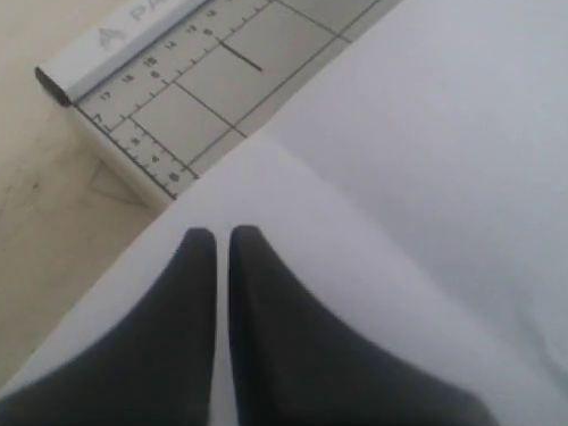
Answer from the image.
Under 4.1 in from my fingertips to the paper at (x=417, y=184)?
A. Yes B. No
A
